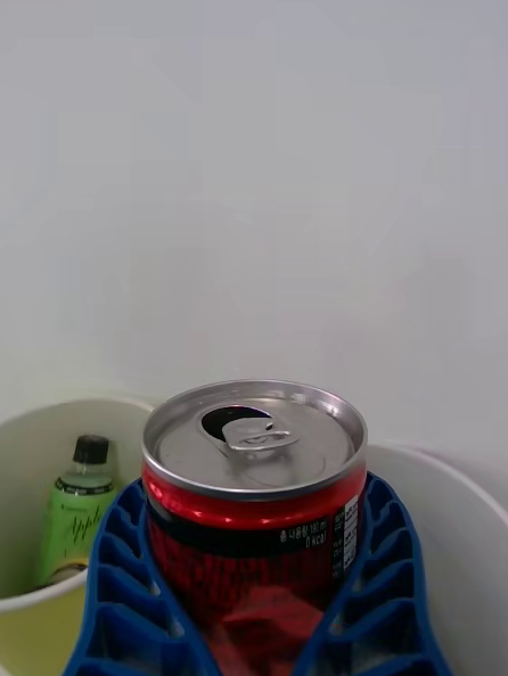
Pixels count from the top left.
> What is the Euclidean distance between the point at x=411, y=147 and the point at x=76, y=402 (m)? Answer in a sentence.
I'd say 0.356 metres.
> What is the Euclidean distance between the point at x=26, y=433 and the point at x=52, y=625 (m)? Answer in a sentence.
I'd say 0.183 metres.
> What is the Euclidean distance between the point at x=301, y=294 and the point at x=347, y=211 (m)? Answer in a sentence.
I'd say 0.065 metres.
> Is the point at x=214, y=183 further back in the scene than the point at x=26, y=433?
no
